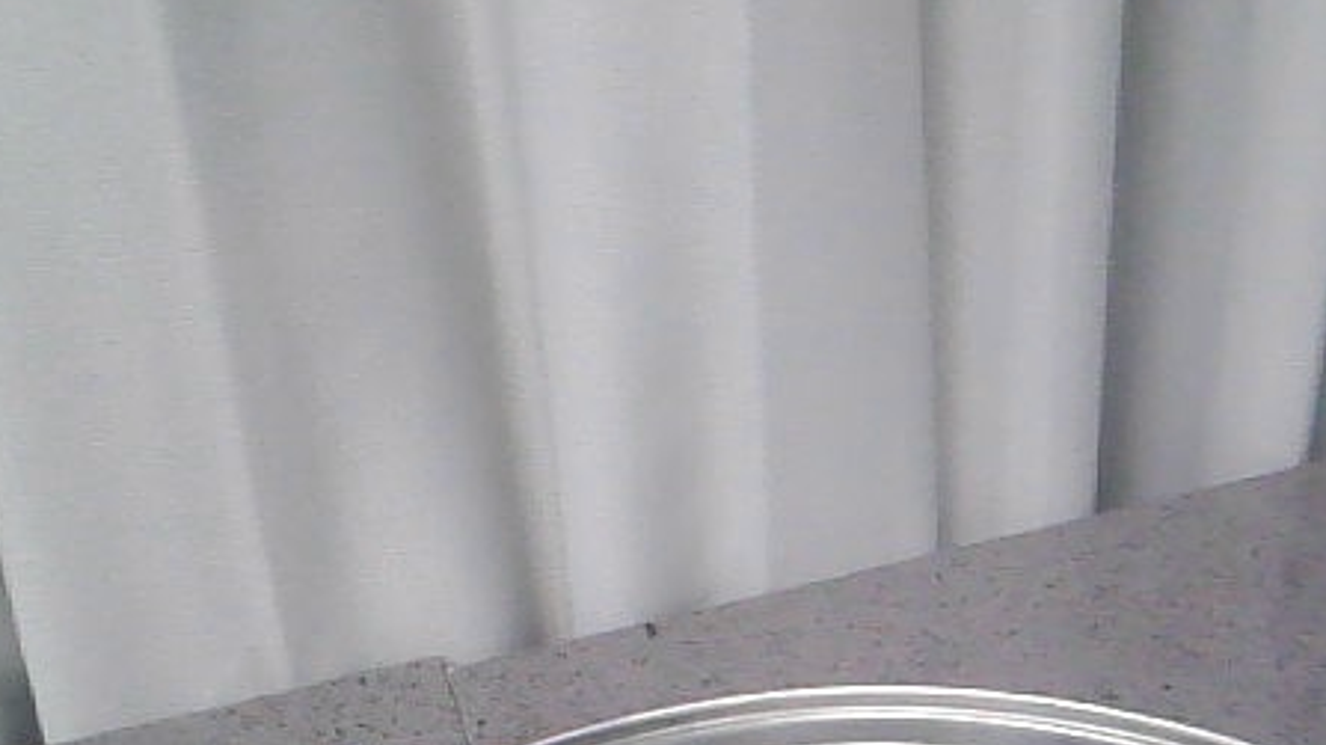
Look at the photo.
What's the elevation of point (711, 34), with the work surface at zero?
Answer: Roughly 20.9cm.
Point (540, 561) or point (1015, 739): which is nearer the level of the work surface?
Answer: Point (540, 561).
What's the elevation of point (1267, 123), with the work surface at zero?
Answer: Roughly 15.3cm.
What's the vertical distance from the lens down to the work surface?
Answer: Roughly 29.3cm.
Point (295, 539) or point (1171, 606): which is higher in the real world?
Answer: Point (295, 539).
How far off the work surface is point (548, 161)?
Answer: Roughly 17.1cm.
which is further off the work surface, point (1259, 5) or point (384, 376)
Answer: Point (1259, 5).
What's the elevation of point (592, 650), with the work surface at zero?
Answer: Roughly 0.0cm.
